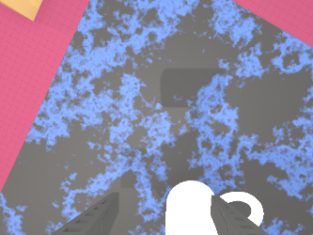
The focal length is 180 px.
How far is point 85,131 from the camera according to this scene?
0.757 feet

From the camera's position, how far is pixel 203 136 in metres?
0.219

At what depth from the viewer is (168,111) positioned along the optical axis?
22.1 centimetres

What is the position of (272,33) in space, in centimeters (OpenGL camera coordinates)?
(13.7, 9.8, -20.5)

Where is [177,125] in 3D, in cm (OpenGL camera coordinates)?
(2.8, -1.1, -22.1)

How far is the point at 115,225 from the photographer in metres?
0.236

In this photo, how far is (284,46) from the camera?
0.205m

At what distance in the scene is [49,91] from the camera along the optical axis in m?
0.232

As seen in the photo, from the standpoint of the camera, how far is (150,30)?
0.217m

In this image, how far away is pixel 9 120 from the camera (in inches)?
38.79

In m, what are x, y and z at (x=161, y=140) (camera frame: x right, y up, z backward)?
(0.008, -0.030, -0.224)

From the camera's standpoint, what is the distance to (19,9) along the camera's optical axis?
84.9cm
